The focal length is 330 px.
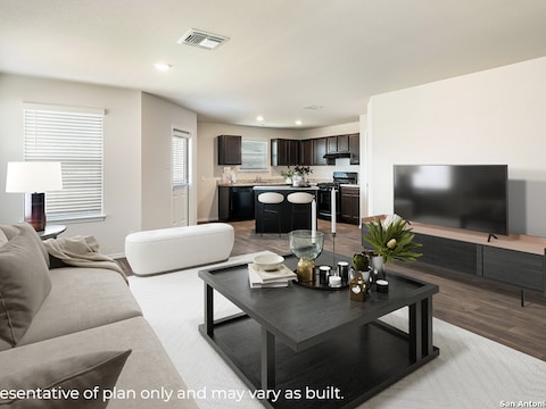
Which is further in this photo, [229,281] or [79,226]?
[79,226]

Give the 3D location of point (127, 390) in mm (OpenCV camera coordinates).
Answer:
(-483, 620, 1098)

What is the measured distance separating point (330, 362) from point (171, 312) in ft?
4.72

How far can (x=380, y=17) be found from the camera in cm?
249

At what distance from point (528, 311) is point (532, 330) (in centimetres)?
40

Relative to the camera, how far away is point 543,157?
134 inches

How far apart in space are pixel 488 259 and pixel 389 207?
1.77 metres

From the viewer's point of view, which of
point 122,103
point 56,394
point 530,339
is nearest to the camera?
point 56,394

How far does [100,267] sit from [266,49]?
238 cm

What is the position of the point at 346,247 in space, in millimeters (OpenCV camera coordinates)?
(1158, 674, 5251)

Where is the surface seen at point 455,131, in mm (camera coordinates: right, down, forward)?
(2229, -897, 4071)

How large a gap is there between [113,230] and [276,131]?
5.53 meters

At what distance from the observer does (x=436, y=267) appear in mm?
3754

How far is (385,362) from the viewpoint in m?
2.05

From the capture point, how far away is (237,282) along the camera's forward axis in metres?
2.27

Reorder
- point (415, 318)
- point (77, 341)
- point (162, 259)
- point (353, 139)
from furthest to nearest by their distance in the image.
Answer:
point (353, 139) > point (162, 259) > point (415, 318) > point (77, 341)

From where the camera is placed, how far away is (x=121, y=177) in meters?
4.67

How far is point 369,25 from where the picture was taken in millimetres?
2610

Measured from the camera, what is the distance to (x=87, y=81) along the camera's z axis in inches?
165

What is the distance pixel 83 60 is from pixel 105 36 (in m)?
0.80

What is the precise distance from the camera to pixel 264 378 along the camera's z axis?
1.72 meters

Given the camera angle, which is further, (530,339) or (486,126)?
(486,126)

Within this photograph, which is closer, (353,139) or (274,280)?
(274,280)
